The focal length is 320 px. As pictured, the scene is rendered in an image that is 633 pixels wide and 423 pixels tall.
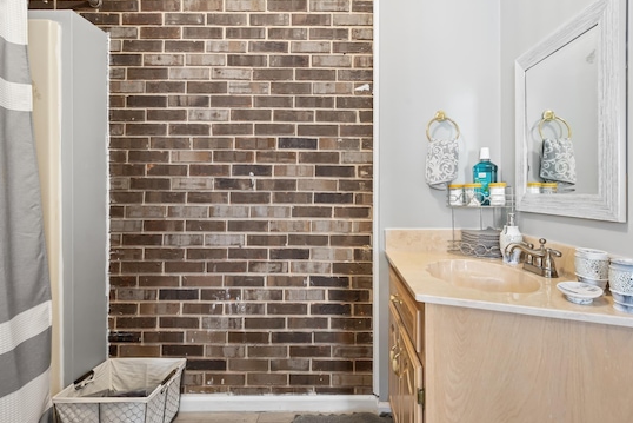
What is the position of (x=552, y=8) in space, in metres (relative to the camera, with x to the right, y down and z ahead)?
(0.93, -0.80, 1.16)

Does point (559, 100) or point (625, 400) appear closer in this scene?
point (625, 400)

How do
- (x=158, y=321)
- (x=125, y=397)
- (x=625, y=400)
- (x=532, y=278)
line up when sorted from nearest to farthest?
1. (x=625, y=400)
2. (x=532, y=278)
3. (x=125, y=397)
4. (x=158, y=321)

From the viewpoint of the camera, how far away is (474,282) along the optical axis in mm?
1329

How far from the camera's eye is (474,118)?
1596 mm

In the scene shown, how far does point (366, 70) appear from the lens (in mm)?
1677

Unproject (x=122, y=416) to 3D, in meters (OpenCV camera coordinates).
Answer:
(-0.84, 0.90, 1.51)

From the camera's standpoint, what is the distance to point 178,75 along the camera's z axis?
176 cm

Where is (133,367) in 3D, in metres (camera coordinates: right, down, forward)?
(-0.97, 0.82, 1.82)

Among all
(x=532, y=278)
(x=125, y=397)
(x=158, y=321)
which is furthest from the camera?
(x=158, y=321)

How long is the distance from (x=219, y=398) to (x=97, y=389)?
596 millimetres

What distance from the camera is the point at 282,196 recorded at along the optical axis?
175 cm

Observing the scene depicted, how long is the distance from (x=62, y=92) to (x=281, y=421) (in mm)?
1915

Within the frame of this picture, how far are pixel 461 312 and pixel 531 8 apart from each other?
1.35 m

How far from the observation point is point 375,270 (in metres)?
1.70

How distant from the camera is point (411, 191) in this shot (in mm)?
1656

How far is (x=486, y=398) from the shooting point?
862 millimetres

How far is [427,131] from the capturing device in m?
1.61

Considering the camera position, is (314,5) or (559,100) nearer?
(559,100)

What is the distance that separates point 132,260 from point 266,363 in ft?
3.01

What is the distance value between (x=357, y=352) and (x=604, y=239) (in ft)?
4.12

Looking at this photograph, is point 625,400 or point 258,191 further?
point 258,191

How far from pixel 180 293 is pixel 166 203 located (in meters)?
0.50
